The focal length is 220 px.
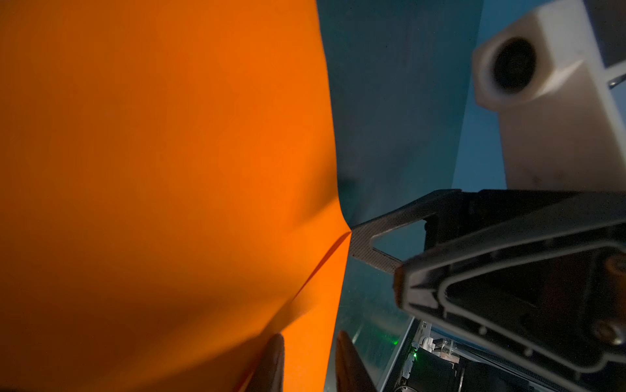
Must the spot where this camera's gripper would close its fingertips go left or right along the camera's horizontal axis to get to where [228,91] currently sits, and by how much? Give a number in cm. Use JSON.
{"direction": "left", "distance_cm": 1.8}

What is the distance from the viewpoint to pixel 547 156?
10.1 centimetres

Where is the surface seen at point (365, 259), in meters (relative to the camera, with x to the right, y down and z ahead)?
(0.034, 0.030, 0.136)

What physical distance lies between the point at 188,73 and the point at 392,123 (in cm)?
13.0

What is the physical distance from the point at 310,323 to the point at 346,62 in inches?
4.45

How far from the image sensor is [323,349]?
12.5cm

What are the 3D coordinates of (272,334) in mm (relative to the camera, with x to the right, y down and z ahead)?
(-15, 48, 88)

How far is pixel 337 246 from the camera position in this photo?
0.373 feet

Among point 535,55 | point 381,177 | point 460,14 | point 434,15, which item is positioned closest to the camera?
point 535,55

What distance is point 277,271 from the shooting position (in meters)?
0.09

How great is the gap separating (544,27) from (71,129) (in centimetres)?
14.6

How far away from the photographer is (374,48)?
109 millimetres

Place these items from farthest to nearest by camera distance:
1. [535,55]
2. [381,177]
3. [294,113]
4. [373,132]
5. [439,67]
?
1. [439,67]
2. [381,177]
3. [373,132]
4. [535,55]
5. [294,113]

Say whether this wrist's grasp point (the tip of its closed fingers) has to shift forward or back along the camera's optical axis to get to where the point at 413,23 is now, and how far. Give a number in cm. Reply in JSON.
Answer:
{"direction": "forward", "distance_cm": 4.6}

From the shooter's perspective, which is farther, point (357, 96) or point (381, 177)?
point (381, 177)

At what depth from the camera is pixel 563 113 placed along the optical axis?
8.9 centimetres

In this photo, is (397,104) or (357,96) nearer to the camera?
(357,96)

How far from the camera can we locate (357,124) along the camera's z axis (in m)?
0.11

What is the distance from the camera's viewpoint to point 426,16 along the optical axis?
6.13 inches

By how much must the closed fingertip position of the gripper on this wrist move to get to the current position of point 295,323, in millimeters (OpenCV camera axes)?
(-6, -2, 5)

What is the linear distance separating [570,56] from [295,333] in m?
0.15

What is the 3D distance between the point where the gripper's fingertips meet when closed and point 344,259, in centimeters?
4.2

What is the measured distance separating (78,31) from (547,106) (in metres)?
0.15

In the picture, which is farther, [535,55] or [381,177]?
[381,177]

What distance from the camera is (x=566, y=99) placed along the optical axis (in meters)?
0.09

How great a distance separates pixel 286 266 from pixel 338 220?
0.128 ft

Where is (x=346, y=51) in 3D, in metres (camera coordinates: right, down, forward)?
(0.015, -0.061, 0.091)
